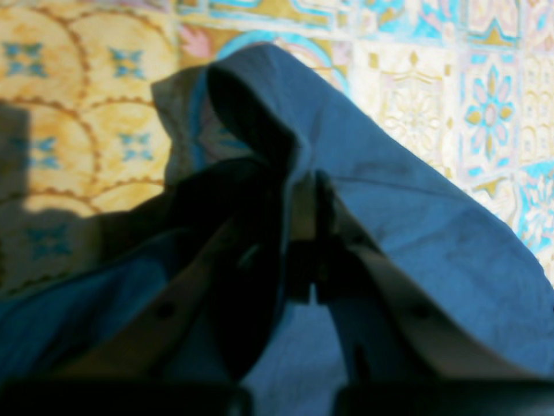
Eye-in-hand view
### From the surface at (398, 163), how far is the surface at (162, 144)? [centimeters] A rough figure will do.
around 12 cm

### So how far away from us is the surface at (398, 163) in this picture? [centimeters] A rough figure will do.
around 16 cm

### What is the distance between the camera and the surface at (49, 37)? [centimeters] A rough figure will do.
around 10 cm

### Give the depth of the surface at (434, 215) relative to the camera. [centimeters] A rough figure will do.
around 18 cm

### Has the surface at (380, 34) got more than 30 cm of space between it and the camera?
no

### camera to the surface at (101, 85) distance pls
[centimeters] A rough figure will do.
around 11 cm

